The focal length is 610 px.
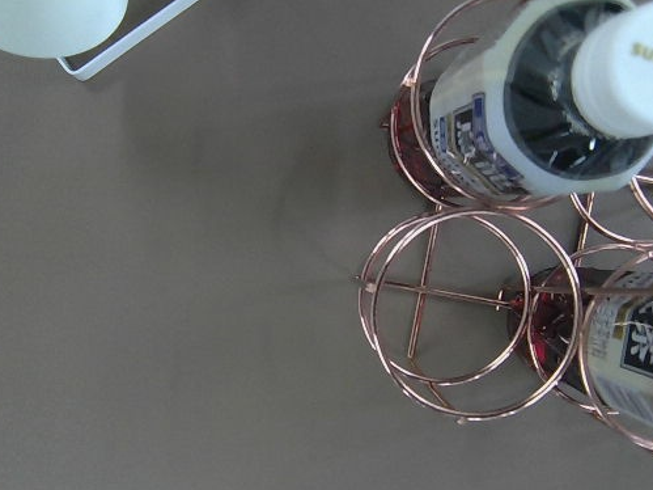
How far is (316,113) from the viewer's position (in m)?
0.34

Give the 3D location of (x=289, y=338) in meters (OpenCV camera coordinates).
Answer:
(-0.021, 0.054, 0.348)

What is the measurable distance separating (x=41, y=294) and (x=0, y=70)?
0.13 meters

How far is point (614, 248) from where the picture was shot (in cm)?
34.7

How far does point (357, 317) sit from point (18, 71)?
0.23 metres

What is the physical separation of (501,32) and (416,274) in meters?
0.16

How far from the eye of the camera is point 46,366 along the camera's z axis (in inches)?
13.63

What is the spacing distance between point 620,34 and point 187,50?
238 millimetres

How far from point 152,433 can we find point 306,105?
0.21 meters

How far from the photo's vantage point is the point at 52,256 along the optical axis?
13.58 inches

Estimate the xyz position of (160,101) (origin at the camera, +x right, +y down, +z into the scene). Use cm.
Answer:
(-9.2, -8.0, 34.3)

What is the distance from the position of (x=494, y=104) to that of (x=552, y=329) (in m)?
0.15

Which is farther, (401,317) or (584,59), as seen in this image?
(401,317)

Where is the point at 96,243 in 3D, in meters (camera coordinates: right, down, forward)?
(-0.129, -0.001, 0.345)

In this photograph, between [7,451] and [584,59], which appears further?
[7,451]

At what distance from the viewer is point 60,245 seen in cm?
34.5

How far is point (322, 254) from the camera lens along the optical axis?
0.35 metres

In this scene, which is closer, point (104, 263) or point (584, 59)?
point (584, 59)

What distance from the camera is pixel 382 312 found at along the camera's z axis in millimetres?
348

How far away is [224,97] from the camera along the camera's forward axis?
0.34m

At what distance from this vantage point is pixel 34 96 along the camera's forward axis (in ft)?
1.12
